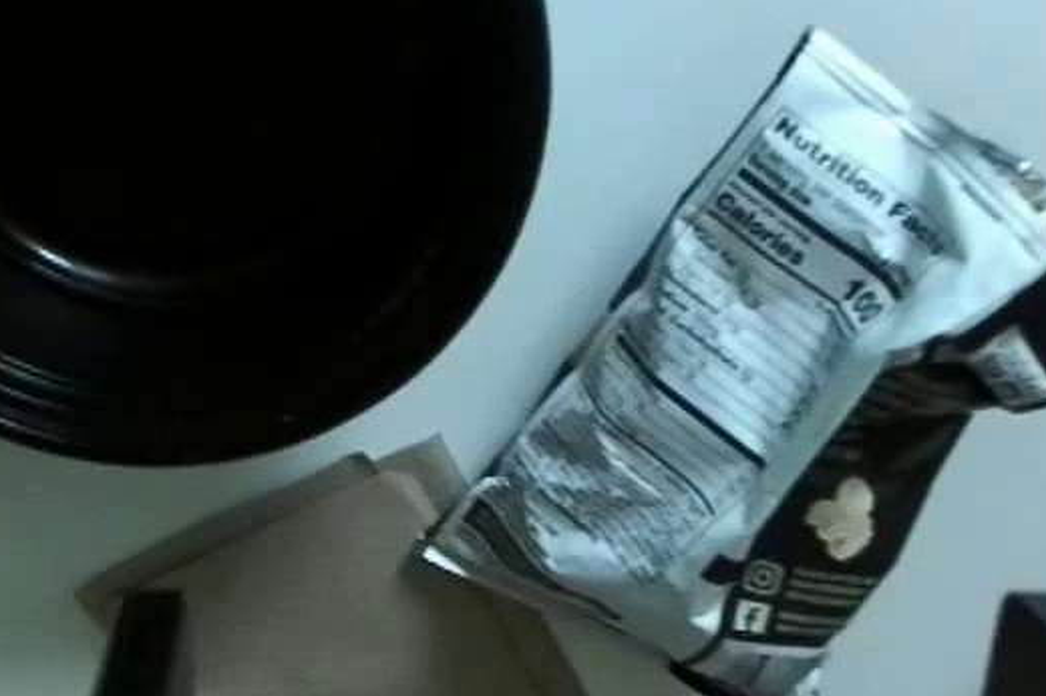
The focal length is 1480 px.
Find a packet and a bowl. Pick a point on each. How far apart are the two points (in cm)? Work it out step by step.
Packet: at (703, 353), depth: about 35.6 cm
Bowl: at (218, 71), depth: about 36.2 cm
Difference across the image: about 13.6 cm
Depth difference = 36.2 - 35.6 = 0.6 cm
Straight-line distance = sqrt(difference across the image^2 + depth difference^2) = sqrt(13.6^2 + 0.6^2) = 13.6 cm
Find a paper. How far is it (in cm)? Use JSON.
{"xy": [401, 690], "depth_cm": 46.4}
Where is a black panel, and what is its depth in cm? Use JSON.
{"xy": [894, 471], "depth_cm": 36.5}
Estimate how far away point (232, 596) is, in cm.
44.7
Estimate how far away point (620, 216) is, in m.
0.380
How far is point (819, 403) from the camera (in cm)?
34.1
